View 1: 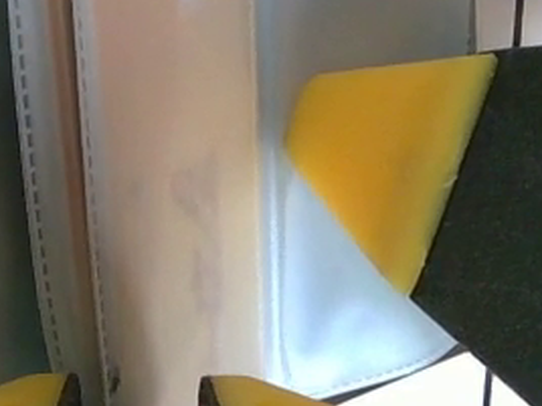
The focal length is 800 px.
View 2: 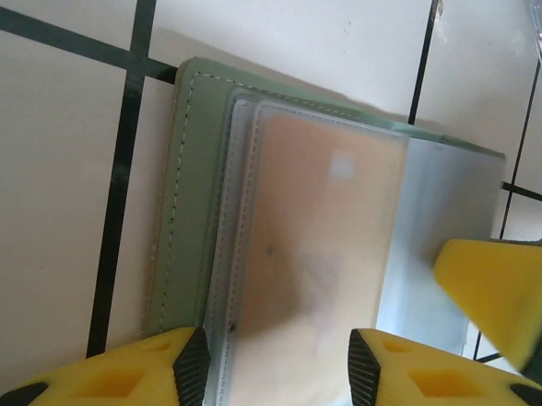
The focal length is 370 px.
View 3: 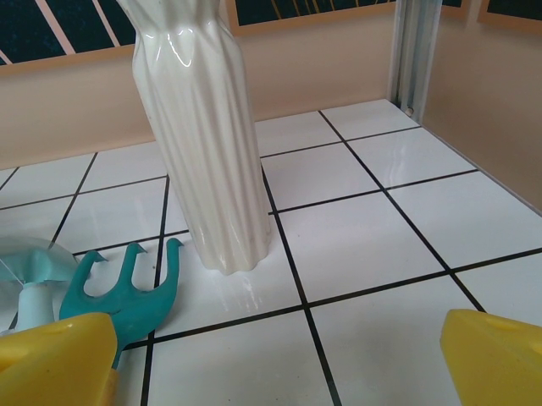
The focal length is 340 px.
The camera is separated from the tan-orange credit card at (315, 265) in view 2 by 10.7 centimetres.
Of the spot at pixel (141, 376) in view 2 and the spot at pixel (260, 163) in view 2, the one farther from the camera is the spot at pixel (260, 163) in view 2.
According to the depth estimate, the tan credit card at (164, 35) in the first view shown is 11.1 centimetres from the camera.
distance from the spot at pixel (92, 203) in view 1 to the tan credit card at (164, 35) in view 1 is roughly 2.8 centimetres
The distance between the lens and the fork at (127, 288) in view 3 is 21.5 centimetres.
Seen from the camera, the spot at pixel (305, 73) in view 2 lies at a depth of 10.6 centimetres.
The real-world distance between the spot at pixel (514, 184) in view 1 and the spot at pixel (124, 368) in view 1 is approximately 5.6 centimetres.
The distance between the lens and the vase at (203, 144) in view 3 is 17.6 centimetres.
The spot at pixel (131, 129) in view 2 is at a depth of 8.1 centimetres.
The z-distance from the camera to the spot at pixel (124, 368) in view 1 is 10.7 centimetres.
